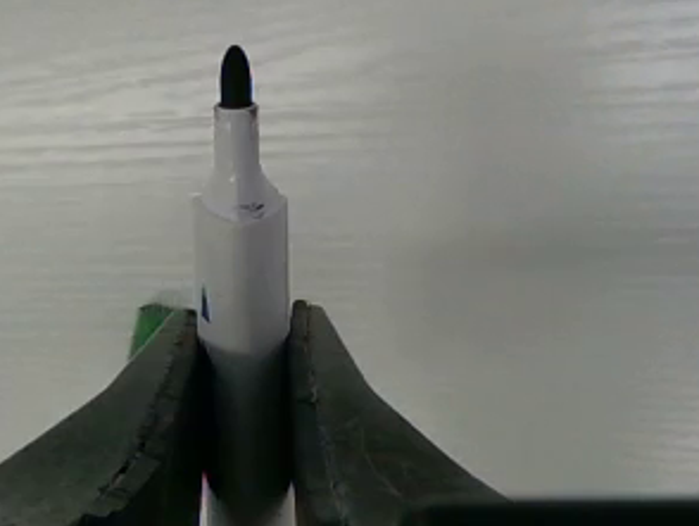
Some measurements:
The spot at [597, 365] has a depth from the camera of 9 inches.
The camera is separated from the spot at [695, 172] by 9 inches.
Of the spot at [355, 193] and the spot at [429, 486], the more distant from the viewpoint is the spot at [355, 193].
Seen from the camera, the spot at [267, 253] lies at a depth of 5 inches.
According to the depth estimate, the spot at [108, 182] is 10 inches from the camera.
